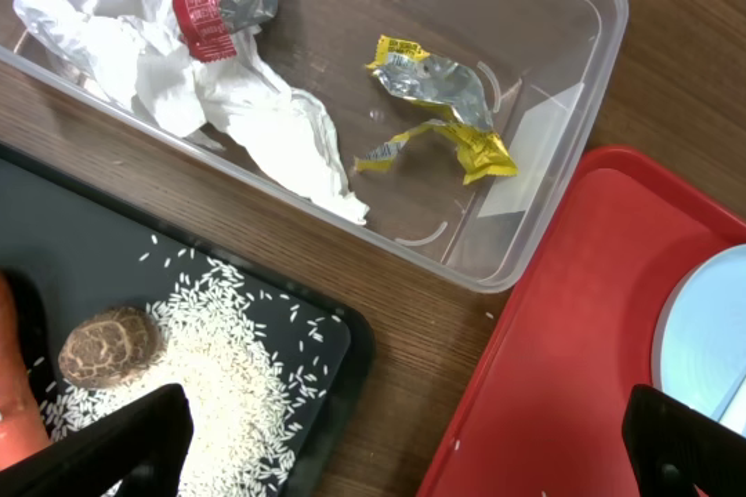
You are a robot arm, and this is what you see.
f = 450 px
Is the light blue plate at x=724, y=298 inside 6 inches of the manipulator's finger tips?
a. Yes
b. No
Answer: b.
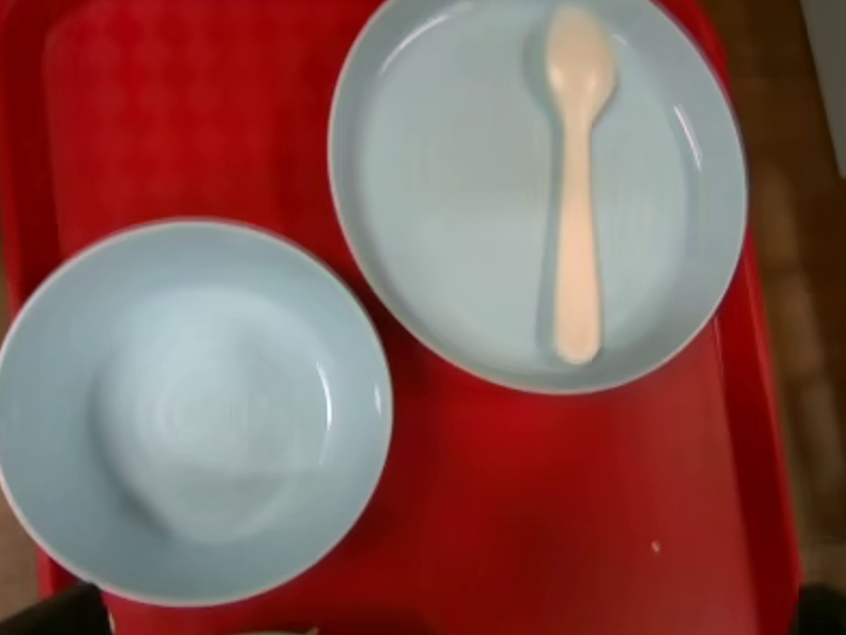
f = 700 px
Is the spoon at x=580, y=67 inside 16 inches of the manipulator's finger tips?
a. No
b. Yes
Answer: b.
